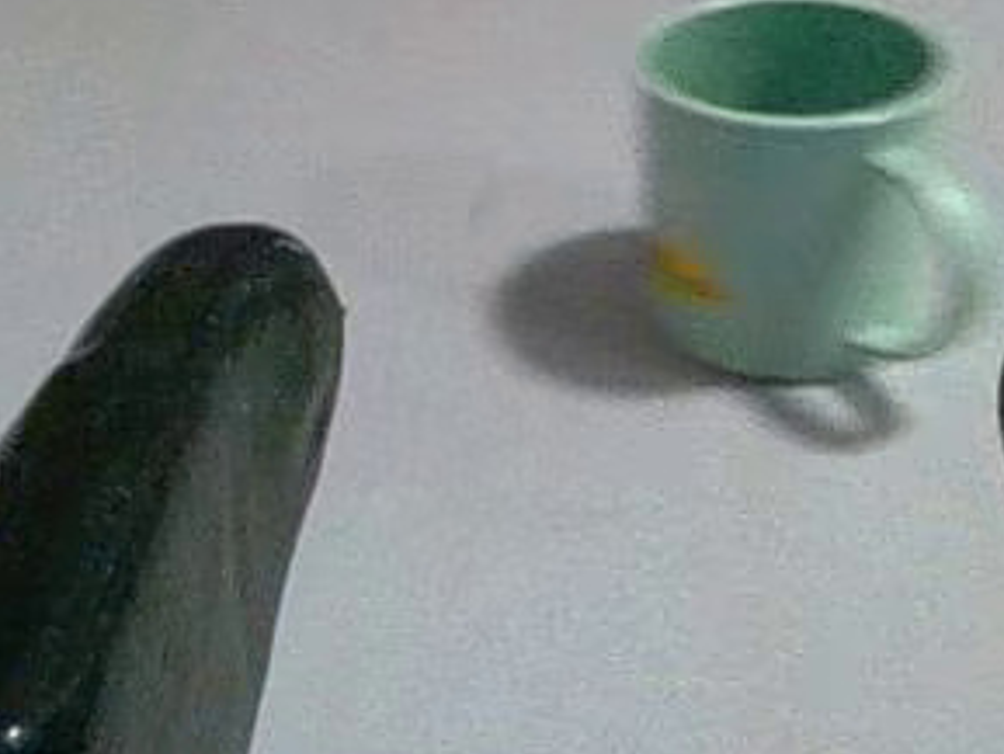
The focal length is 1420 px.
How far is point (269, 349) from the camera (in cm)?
9.0
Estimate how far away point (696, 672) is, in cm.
28.3
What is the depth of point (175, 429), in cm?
7.3
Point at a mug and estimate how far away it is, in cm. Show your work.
Location: (797, 182)
Opposite edges: (643, 202), (958, 175)
Size in pixels = √((958 - 643)² + (202 - 175)²) = 316 px
Actual size ≈ 7.9 cm
Depth = focal length · actual size / size in pixels = 1420 · 7.9 / 316 = 35.5 cm
